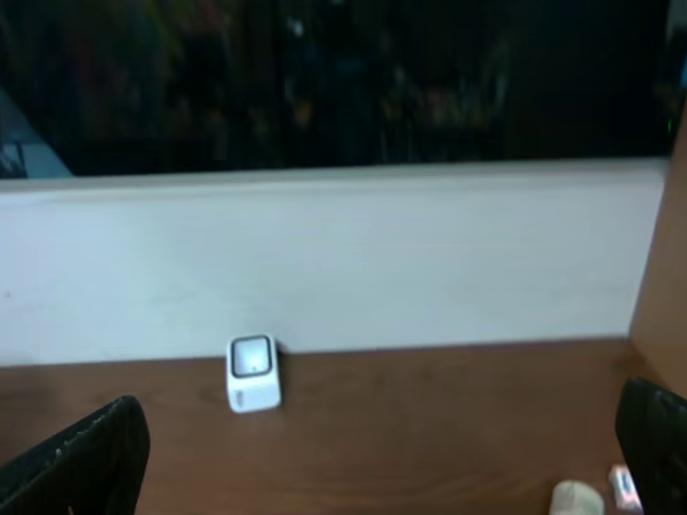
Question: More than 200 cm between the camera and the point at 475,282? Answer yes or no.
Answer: no

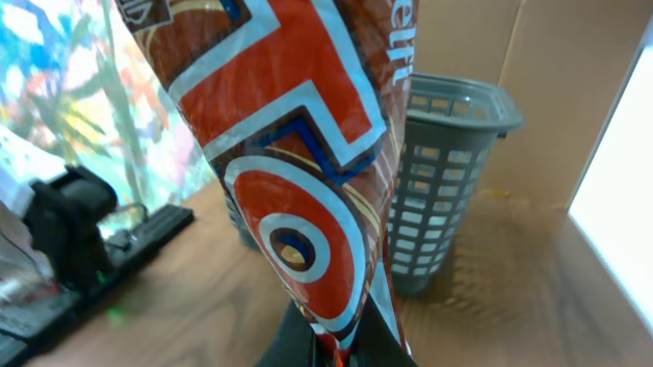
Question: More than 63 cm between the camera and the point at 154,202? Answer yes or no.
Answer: yes

